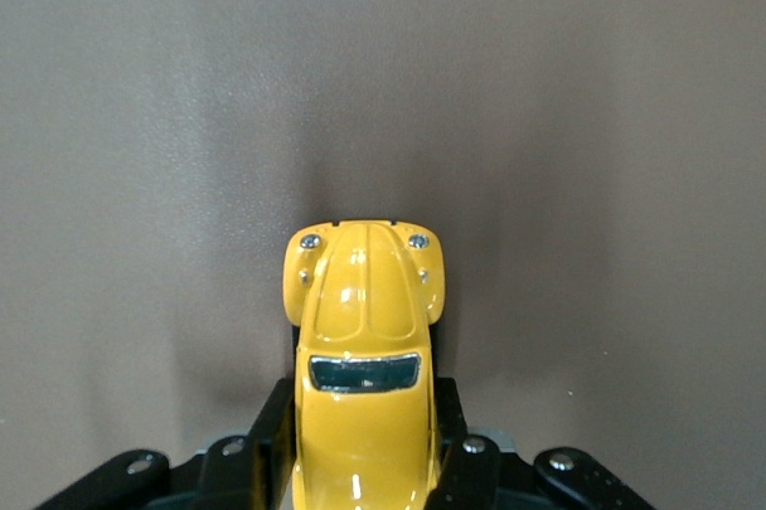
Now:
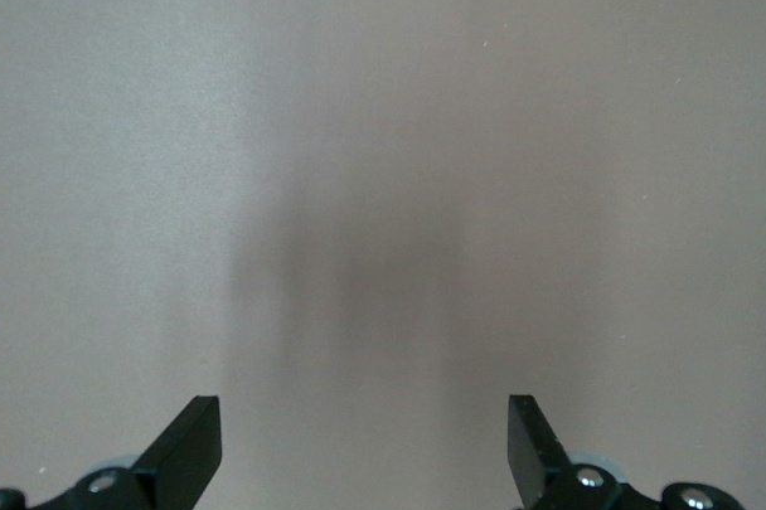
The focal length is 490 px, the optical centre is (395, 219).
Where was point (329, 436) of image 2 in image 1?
out of view
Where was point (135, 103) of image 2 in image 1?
out of view
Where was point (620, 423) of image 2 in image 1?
out of view
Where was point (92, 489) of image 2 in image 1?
on the gripper
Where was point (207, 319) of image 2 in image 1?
out of view
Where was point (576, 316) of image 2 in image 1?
out of view
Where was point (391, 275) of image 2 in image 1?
out of view
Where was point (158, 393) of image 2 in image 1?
out of view
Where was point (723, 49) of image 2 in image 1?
out of view
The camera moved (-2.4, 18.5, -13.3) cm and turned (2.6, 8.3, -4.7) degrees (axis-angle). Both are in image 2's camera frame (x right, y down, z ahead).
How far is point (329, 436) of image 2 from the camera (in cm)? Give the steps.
Same point in image 1: out of view, so can't triangulate
Depth by eye ≈ 30.3 cm
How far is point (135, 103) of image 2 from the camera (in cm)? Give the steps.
Same point in image 1: out of view, so can't triangulate
Depth by eye ≈ 26.2 cm
